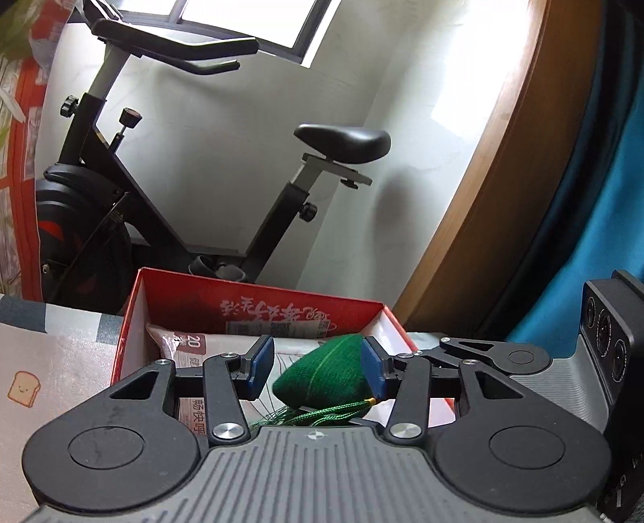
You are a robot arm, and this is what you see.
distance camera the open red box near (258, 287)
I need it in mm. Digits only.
324
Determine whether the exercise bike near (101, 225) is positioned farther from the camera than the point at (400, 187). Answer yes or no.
no
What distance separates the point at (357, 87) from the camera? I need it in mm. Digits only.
920
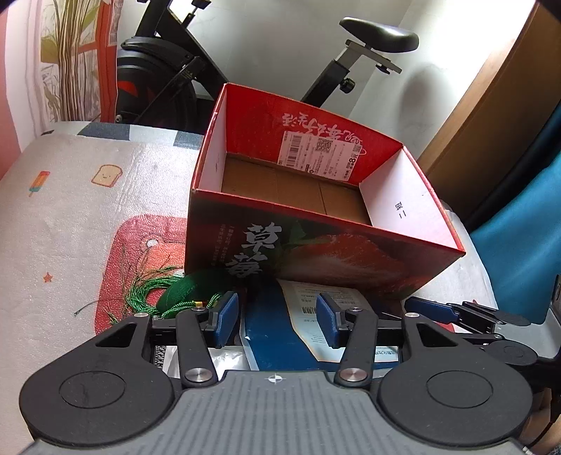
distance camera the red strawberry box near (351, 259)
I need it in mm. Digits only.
245
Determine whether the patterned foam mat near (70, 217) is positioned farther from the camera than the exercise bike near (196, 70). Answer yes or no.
no
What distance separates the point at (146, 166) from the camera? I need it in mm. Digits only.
347
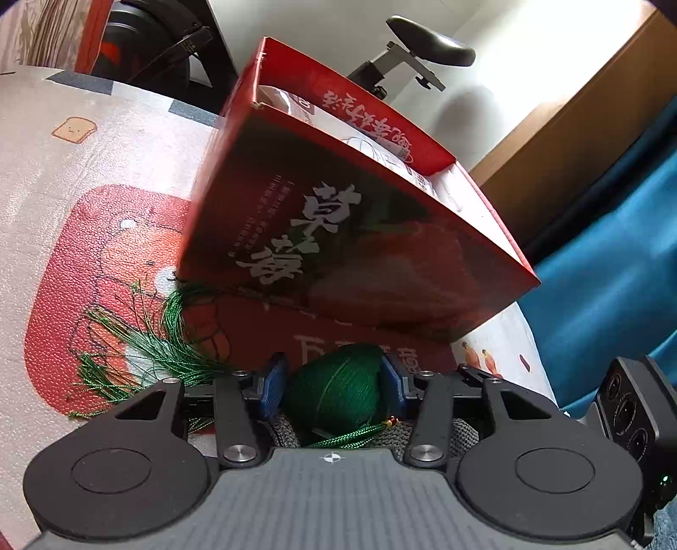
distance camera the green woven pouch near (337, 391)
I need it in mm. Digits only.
138
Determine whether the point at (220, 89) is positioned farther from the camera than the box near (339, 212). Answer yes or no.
yes
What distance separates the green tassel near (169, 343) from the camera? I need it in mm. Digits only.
167
